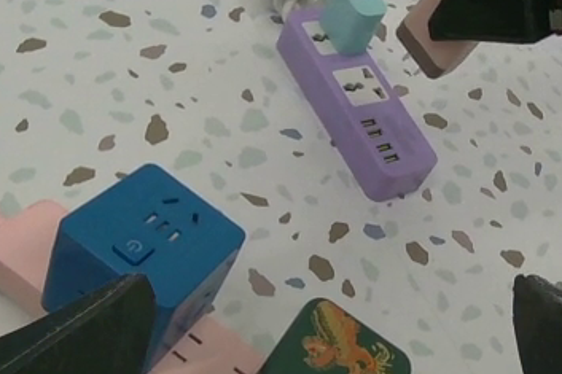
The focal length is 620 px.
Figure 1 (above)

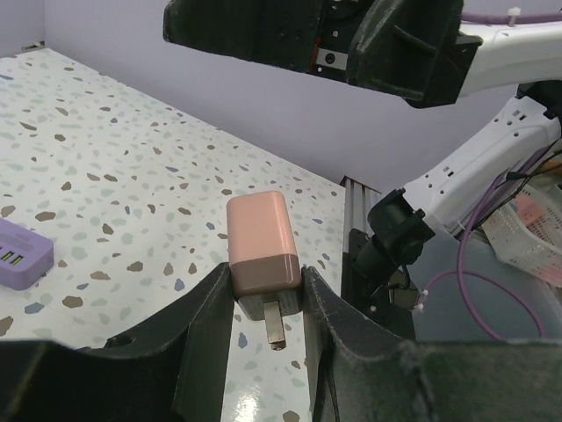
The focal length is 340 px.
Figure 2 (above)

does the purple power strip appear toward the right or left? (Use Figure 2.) Left.
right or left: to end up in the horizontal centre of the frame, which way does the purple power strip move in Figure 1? Left.
